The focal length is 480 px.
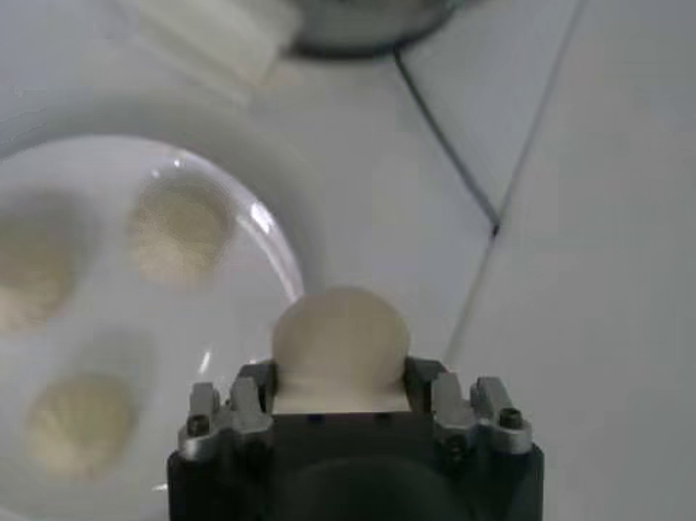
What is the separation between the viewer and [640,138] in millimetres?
633

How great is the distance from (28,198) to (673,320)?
2.560 feet

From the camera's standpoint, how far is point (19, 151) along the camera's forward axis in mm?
365

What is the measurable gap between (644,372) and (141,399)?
637 millimetres

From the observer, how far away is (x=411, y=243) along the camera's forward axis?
0.517m

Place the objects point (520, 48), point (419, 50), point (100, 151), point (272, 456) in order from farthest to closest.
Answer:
point (520, 48) > point (419, 50) > point (100, 151) > point (272, 456)

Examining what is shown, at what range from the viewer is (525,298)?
57.1 cm

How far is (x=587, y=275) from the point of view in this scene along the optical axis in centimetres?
60.9

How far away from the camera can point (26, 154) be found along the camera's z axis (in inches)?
13.55

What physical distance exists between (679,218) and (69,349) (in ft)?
2.476

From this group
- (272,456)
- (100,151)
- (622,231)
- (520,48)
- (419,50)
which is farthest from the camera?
(622,231)

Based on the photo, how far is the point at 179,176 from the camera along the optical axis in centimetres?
39.9

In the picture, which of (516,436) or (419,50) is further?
(419,50)

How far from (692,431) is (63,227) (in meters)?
0.859

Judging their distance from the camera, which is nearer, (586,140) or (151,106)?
(151,106)

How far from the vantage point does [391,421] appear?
16.3 centimetres

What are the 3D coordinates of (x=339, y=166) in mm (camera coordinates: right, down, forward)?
(-9, -94, 478)

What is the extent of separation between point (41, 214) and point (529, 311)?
511 millimetres

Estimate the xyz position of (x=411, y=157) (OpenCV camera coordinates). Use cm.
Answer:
(6.7, -10.9, 51.1)

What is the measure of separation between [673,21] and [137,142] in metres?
0.679

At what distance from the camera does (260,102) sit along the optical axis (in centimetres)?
44.2

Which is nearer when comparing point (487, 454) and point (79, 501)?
point (487, 454)

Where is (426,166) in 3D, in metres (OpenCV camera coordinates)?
(0.084, -0.101, 0.519)
